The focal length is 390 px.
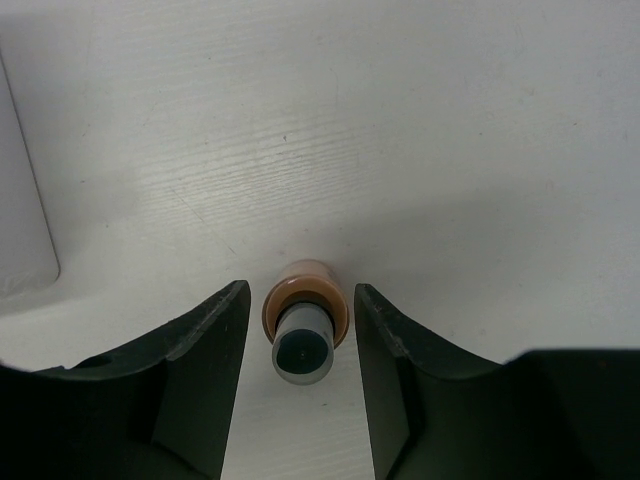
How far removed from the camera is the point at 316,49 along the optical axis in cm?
20.0

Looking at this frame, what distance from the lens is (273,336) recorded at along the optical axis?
0.505ft

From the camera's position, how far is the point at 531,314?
21.2 cm

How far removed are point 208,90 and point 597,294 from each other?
23.6 cm

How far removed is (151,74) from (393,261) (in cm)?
15.9

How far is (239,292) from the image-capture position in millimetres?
137

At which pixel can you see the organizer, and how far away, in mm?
(20,221), 182 mm

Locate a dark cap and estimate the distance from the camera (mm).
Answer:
(304,330), 117 mm

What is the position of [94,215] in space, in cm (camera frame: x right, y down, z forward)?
(-11.7, -1.6, 20.5)

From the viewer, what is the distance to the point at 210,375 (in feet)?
0.330

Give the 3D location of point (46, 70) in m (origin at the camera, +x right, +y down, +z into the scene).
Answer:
(-0.139, -0.091, 0.199)

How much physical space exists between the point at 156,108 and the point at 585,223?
236 mm

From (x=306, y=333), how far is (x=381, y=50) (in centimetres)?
15.6

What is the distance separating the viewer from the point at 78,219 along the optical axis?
0.674 ft

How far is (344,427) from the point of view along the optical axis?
216 mm

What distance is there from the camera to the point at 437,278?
21.0 centimetres
